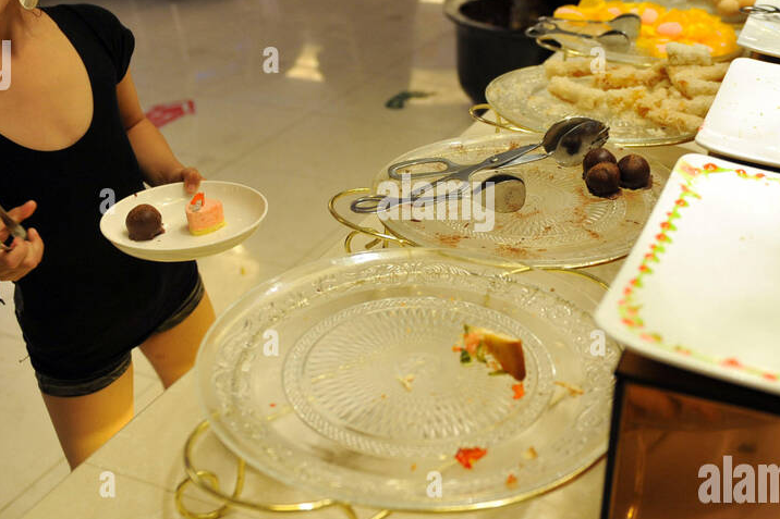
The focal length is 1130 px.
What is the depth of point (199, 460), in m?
0.938
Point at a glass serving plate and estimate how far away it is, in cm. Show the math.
Location: (406, 379)
Endpoints: (203, 371), (610, 385)
Size in the image = √((610 − 203)² + (385 − 371)²) = 407 px
Real size ≈ 32.9 cm
Depth = focal length × real size / size in the image = 1130 × 32.9 / 407 = 91.3 cm
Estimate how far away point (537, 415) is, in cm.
87.3
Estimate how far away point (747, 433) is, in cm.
75.9
